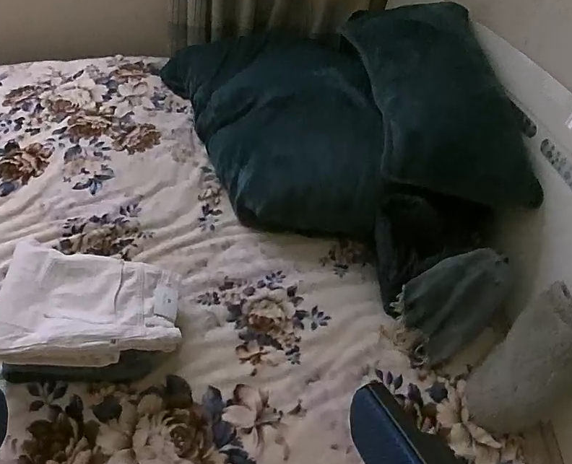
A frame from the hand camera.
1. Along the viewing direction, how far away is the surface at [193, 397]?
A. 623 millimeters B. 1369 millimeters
A
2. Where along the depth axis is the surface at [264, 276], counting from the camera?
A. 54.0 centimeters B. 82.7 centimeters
B
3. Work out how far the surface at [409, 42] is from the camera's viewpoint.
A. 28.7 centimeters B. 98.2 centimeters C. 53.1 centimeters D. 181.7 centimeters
B
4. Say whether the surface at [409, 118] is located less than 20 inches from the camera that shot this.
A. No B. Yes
A
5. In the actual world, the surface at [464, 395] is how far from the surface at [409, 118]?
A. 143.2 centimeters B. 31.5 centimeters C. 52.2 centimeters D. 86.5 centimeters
C
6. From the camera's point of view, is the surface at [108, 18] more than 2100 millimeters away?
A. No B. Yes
A
